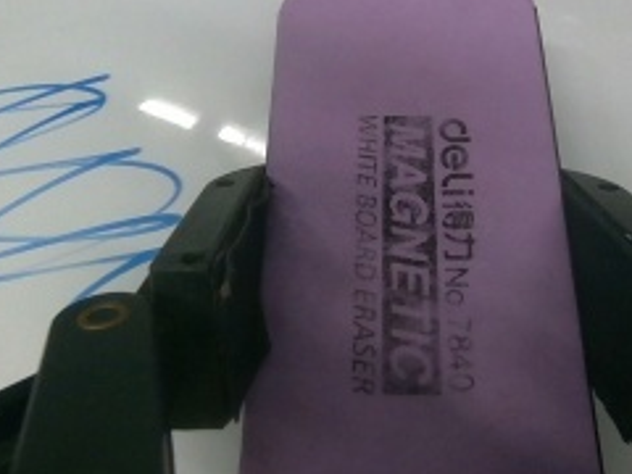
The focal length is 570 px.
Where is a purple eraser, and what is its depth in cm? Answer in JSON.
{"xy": [417, 401], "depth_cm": 7.6}
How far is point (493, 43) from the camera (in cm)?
9.4
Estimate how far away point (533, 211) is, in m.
0.084
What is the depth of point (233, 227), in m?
0.076
